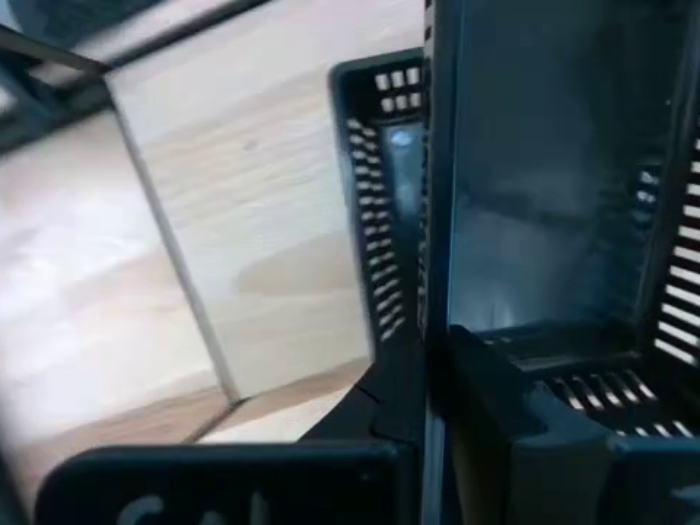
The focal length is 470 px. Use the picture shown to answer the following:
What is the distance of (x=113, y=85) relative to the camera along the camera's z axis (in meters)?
0.277

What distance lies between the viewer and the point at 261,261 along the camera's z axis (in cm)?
27.1

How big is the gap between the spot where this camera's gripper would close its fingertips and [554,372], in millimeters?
93

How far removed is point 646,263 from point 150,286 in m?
0.293

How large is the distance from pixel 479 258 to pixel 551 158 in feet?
0.149

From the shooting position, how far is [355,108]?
0.208m

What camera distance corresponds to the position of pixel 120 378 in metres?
0.337

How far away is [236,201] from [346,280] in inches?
2.97

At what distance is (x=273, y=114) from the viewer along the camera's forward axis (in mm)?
265

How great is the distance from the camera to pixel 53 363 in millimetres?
344

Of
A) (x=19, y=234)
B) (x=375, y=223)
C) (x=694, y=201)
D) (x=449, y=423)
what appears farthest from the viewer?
(x=19, y=234)

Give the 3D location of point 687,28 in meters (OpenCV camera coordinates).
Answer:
(0.120, -0.084, 0.159)

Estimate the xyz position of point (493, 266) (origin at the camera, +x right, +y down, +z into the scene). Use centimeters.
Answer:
(5.5, 0.1, 17.7)

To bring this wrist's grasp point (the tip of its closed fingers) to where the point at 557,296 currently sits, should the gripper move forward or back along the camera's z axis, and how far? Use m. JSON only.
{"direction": "forward", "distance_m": 0.074}

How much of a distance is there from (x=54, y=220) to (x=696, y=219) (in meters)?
0.369

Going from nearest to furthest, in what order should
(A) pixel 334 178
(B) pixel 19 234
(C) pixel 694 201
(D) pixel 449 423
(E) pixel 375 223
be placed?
(D) pixel 449 423, (C) pixel 694 201, (E) pixel 375 223, (A) pixel 334 178, (B) pixel 19 234

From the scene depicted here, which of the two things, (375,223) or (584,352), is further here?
(375,223)

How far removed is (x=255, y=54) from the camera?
0.264m

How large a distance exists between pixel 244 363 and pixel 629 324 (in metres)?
0.199

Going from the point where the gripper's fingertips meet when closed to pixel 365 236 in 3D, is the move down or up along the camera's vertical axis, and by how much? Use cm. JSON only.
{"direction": "up", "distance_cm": 3.2}

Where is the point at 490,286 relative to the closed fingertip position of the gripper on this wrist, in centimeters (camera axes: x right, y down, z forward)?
(3.6, -1.1, 7.0)

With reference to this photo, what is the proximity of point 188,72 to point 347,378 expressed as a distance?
0.207 meters

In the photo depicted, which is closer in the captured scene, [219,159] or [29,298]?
[219,159]

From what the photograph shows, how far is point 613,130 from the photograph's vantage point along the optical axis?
168mm

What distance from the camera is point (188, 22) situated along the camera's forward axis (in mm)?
276

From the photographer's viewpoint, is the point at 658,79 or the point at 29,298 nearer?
the point at 658,79

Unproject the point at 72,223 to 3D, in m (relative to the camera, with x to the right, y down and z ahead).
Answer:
(-0.188, -0.026, 0.333)
